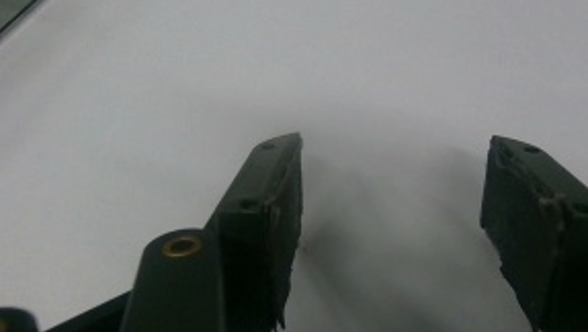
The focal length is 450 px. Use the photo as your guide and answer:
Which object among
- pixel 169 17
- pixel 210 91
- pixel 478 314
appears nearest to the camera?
pixel 478 314

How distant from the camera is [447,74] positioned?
13.9 cm

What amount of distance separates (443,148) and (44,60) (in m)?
0.138

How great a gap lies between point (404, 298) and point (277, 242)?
0.048 m

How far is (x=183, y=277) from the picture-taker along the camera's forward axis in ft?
0.209

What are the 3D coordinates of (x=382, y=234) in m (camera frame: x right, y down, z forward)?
(0.023, 0.018, 0.116)

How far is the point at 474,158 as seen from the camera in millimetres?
123

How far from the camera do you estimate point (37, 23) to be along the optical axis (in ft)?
0.569

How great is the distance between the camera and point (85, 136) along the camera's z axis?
0.473 ft

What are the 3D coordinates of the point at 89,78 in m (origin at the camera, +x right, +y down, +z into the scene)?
(-0.067, -0.029, 0.156)

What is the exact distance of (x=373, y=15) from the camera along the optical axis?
157 mm

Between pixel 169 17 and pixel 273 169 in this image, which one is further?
pixel 169 17

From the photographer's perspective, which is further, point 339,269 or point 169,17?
point 169,17

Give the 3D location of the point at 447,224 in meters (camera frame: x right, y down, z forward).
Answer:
(0.041, 0.016, 0.115)

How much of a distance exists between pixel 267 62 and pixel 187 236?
9.2 cm

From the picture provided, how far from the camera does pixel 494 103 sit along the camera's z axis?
0.131 m

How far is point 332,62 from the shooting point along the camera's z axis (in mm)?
148

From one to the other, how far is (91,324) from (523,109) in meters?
0.123

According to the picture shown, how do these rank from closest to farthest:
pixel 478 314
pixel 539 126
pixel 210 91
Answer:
pixel 478 314 < pixel 539 126 < pixel 210 91

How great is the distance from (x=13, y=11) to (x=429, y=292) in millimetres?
178

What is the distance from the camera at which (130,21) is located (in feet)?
0.554
